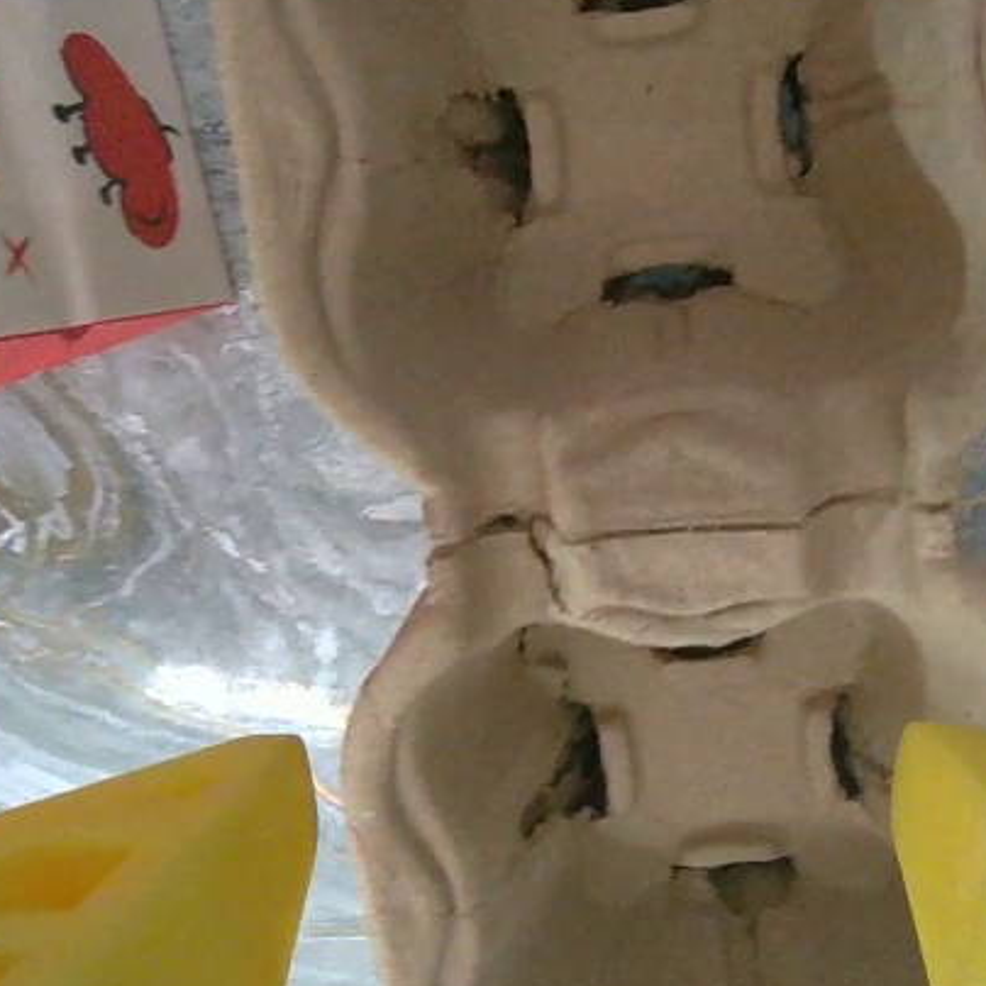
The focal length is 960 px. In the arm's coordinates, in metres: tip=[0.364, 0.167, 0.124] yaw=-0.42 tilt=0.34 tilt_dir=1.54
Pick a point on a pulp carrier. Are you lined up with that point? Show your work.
Pulp carrier: at (643, 316)
Going straight down, the gripper lands at: (639, 635)
Gap right in the image ≈ -0.001 m
Gap up in the image ≈ 0.042 m
Image right, in the arm's axes = (cos(yaw), sin(yaw)) = (cos(-0.42), sin(-0.42)) = (0.913, -0.408)
Image up, in the arm's axes = (-sin(yaw), cos(yaw)) = (0.408, 0.913)
Move = gap right × image right + gap up × image up = -0.001 × (0.913, -0.408) + 0.042 × (0.408, 0.913) = (0.016, 0.039) m
Goal = tip + move = (0.364, 0.167) + (0.016, 0.039) = (0.380, 0.206) m
Distance to move = √(0.016² + 0.039²) = 0.042 m
Lined up (within 0.02 m)? 0.042 ≥ 0.02, so no
